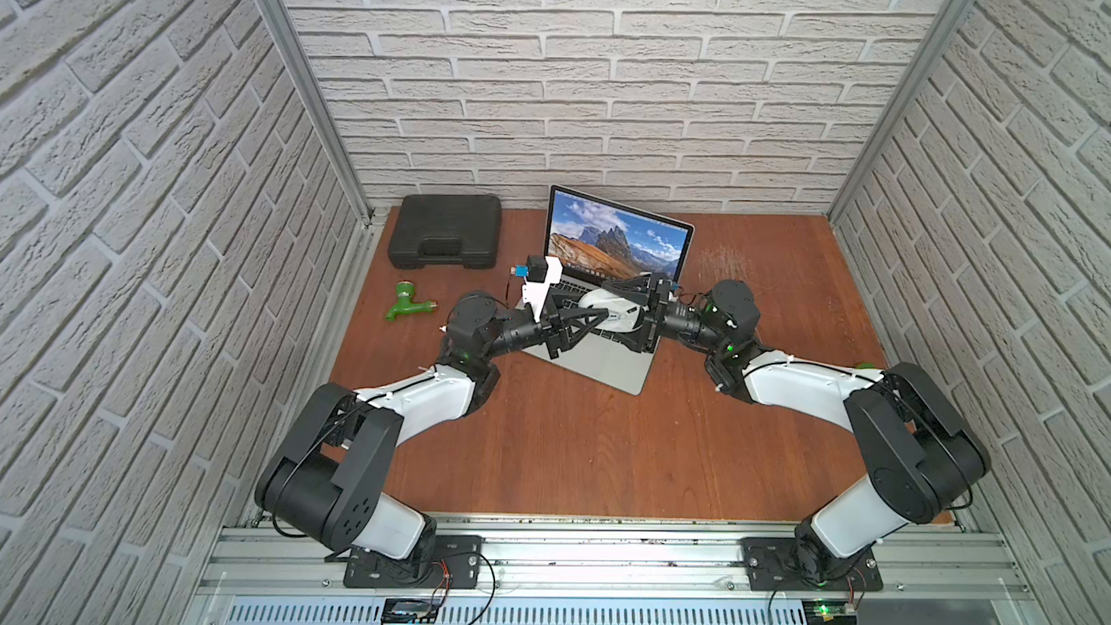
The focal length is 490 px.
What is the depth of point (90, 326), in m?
0.553
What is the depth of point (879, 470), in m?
0.482
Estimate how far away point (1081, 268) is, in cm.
65.2
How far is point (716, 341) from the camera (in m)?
0.724
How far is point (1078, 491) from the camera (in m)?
0.661
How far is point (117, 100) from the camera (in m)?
0.577
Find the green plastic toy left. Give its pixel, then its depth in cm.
(406, 303), 104.3 cm
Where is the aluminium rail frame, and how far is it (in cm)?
(589, 575), 75.5 cm
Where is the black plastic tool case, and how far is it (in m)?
(429, 225), 1.131 m
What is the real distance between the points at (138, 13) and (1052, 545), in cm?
140.9
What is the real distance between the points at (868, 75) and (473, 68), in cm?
78.4
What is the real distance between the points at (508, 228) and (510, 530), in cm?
66.6
